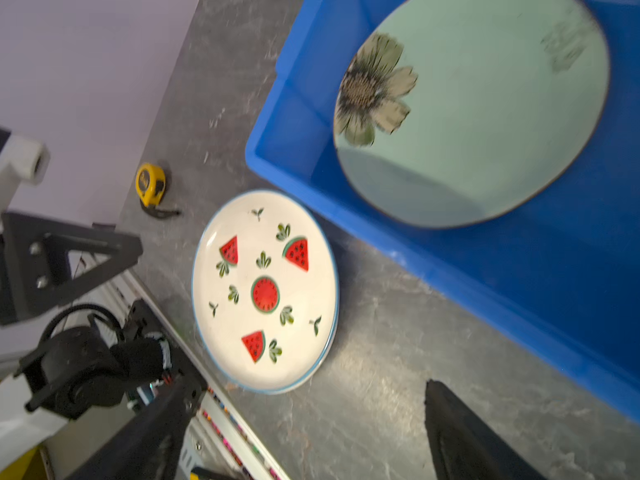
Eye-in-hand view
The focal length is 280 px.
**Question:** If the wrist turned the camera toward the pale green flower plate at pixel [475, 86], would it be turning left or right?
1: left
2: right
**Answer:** 2: right

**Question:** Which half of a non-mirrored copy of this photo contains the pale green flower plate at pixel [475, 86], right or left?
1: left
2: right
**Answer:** 2: right

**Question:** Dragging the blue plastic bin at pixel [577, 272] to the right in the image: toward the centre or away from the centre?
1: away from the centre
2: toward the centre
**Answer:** 1: away from the centre

